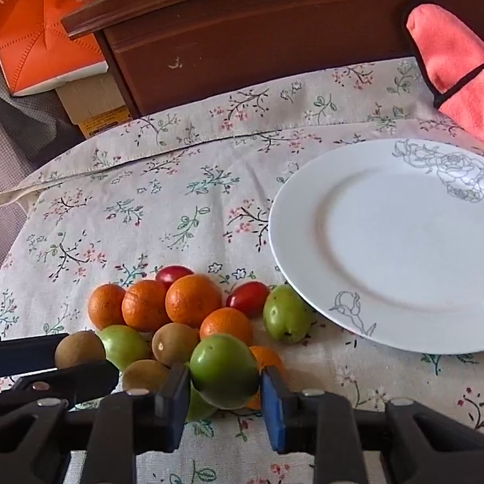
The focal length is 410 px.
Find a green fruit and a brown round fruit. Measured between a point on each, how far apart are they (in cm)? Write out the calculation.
Green fruit: pixel (223, 368), depth ≈ 13.8 cm
Brown round fruit: pixel (175, 341), depth ≈ 22.1 cm
Difference in the image plane ≈ 2.7 cm
Depth difference = 22.1 − 13.8 = 8.3 cm
Total distance = √(difference in the image plane² + depth difference²) = √(2.7² + 8.3²) = 8.7 cm
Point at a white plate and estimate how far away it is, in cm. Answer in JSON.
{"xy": [418, 245], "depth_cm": 24.1}
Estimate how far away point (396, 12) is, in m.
0.319
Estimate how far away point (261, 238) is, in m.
0.288
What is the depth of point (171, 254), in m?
0.307
